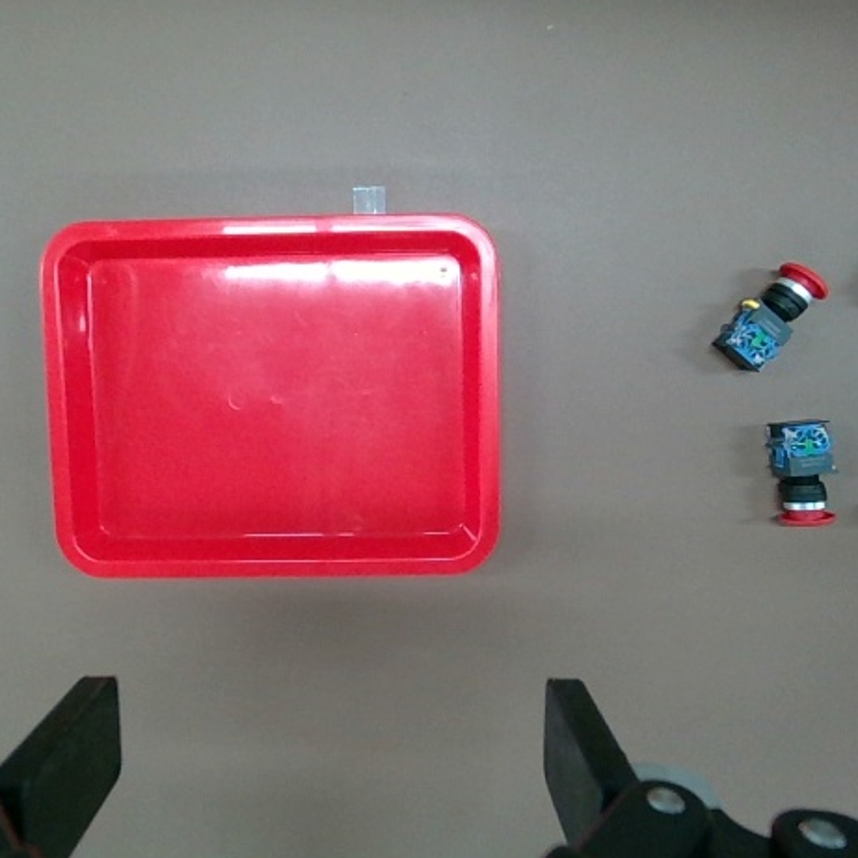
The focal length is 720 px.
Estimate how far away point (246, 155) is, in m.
0.537
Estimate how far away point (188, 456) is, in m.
0.560
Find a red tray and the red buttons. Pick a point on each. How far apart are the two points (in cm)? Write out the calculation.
Red tray: at (272, 397), depth ≈ 55.4 cm
Red buttons: at (769, 322), depth ≈ 52.0 cm
Difference in the image plane ≈ 36.9 cm
Depth difference = 55.4 - 52.0 = 3.4 cm
Total distance = √(difference in the image plane² + depth difference²) = √(36.9² + 3.4²) = 37.1 cm
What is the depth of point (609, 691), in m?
0.572
